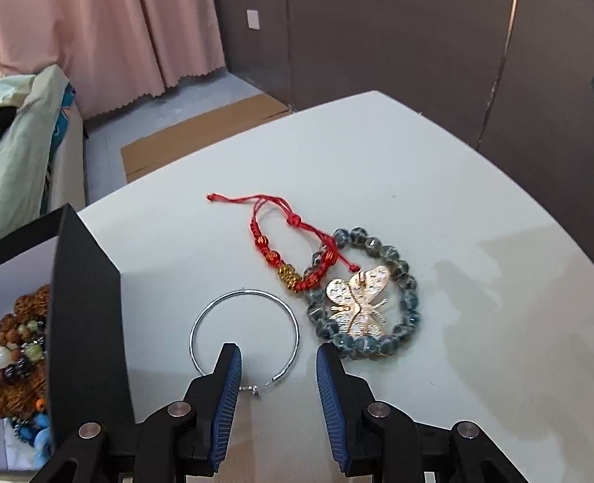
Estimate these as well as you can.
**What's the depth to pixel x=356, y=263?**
156 millimeters

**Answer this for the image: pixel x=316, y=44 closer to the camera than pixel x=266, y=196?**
No

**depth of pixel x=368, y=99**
268 millimeters

